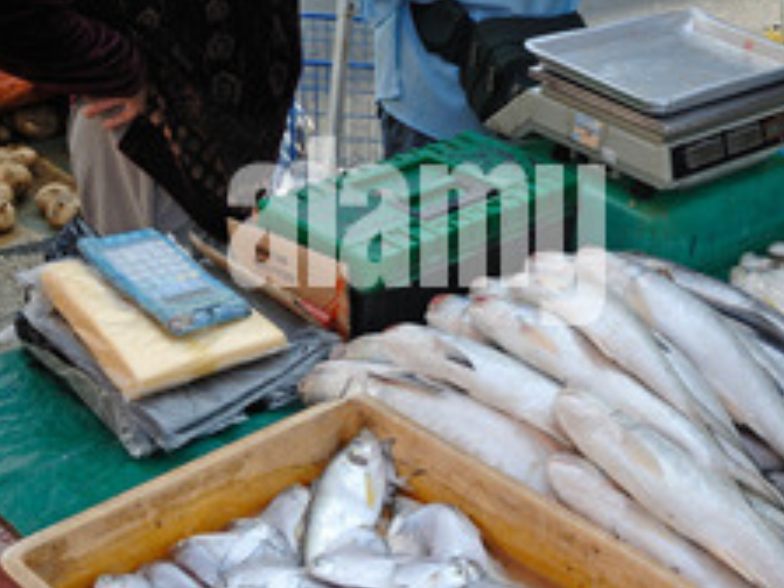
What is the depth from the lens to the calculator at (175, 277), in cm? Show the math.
Edges: (77, 242), (252, 313)
Real size across the view ≈ 35.6 cm
Size in pixels = √((252 − 77)² + (313 − 242)²) = 189 px
Focal length ≈ 1280 px
Depth = focal length × real size ÷ size in pixels = 1280 × 35.6 ÷ 189 = 241.1 cm
